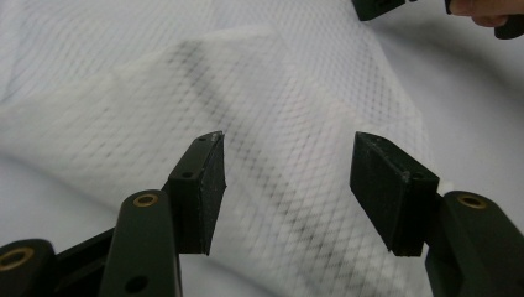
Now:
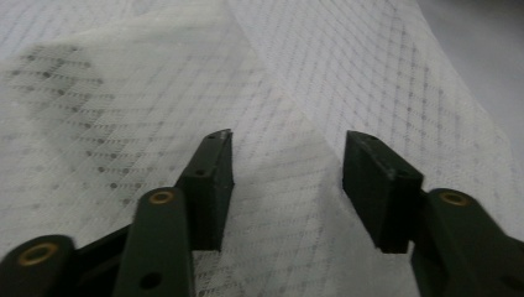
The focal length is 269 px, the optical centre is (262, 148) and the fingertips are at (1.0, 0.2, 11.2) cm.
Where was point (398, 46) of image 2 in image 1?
[368, 66]
